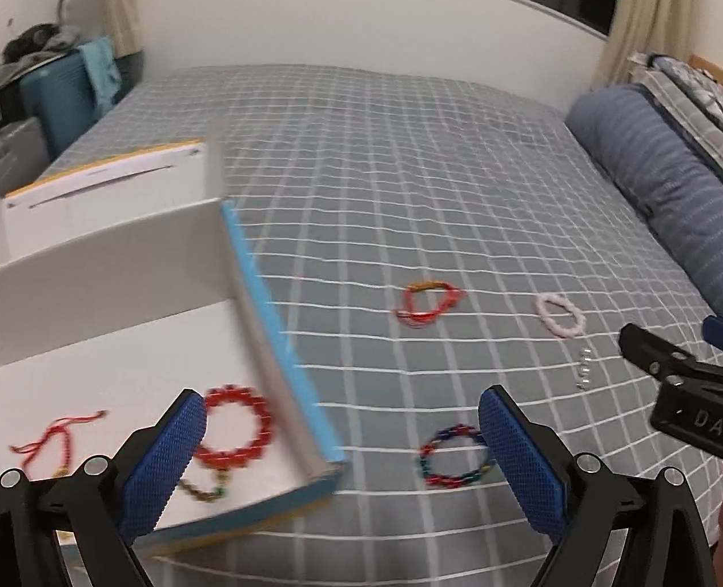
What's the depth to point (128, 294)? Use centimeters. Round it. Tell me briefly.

In this image, the depth of point (128, 294) is roughly 27 centimeters.

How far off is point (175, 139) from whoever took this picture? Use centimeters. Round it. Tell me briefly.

Relative to the camera, point (175, 139) sits at a depth of 63 centimeters.

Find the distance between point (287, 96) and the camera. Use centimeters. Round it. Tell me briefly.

Relative to the camera, point (287, 96) sits at a depth of 80 centimeters.

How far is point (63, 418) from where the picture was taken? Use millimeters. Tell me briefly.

In this image, the depth of point (63, 418) is roughly 214 millimeters.

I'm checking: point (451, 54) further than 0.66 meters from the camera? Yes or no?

Yes.

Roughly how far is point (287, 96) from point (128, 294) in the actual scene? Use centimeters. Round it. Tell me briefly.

Measured in 3D, the distance from point (287, 96) to point (128, 294) is 74 centimeters.

